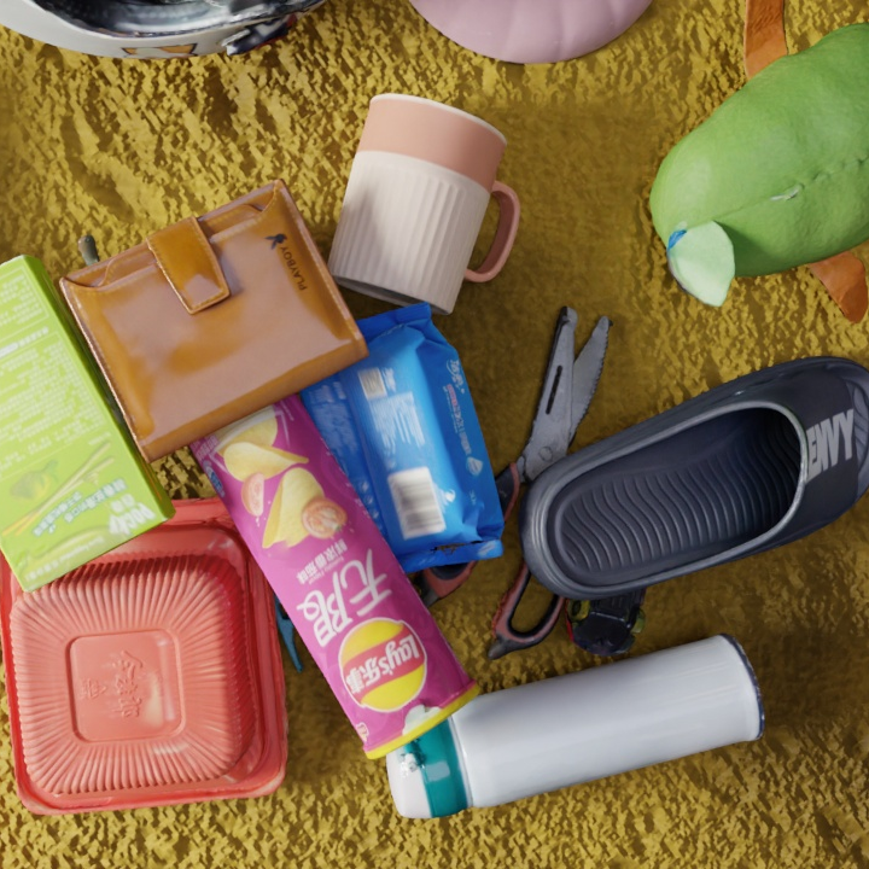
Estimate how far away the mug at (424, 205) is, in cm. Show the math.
Edges: (452, 106), (402, 305)
True size parallel to the image plane ≈ 12.1 cm
Size in the image = √((452 - 402)² + (305 - 106)²) = 205 px
Focal length ≈ 1110 px
Distance = focal length · true size / size in the image = 1110 · 12.1 / 205 = 65.5 cm
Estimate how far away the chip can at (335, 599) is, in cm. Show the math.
Edges: (245, 419), (425, 733)
True size parallel to the image plane ≈ 20.1 cm
Size in the image = √((425 - 245)² + (733 - 419)²) = 362 px
Distance = focal length · true size / size in the image = 1110 · 20.1 / 362 = 61.6 cm
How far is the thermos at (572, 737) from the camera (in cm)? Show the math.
Edges: (386, 775), (756, 682)
True size parallel to the image plane ≈ 23.2 cm
Size in the image = √((756 - 386)² + (775 - 682)²) = 382 px
Distance = focal length · true size / size in the image = 1110 · 23.2 / 382 = 67.4 cm
